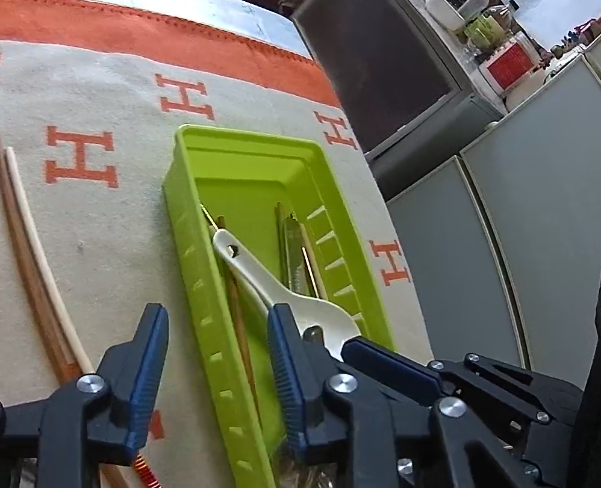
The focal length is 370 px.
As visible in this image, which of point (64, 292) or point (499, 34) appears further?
point (499, 34)

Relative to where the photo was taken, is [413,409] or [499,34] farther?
[499,34]

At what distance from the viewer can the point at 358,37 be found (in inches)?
31.57

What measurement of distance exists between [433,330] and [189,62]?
0.611m

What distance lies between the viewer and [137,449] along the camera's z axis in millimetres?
66

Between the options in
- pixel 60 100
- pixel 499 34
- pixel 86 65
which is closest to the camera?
pixel 60 100

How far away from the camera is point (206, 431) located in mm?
181

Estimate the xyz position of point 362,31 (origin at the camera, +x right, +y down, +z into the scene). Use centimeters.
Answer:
(17.6, -50.6, 79.2)

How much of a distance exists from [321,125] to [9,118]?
0.943ft

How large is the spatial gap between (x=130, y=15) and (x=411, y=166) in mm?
631

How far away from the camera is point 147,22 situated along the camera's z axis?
0.277m

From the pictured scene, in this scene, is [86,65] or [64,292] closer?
[64,292]

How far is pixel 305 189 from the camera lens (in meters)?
0.280

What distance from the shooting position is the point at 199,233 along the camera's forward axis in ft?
0.588

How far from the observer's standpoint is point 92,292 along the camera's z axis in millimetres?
171

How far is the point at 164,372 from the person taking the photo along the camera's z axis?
180mm

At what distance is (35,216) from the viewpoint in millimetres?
163

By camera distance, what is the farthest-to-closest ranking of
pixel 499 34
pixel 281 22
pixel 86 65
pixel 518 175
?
1. pixel 499 34
2. pixel 518 175
3. pixel 281 22
4. pixel 86 65

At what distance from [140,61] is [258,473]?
0.299 metres

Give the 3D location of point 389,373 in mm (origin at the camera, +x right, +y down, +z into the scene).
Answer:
(45, 62, 168)

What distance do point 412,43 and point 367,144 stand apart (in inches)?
9.85

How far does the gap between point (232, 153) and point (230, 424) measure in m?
0.164

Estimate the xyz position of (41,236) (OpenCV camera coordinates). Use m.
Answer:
(-0.136, -0.002, 0.162)
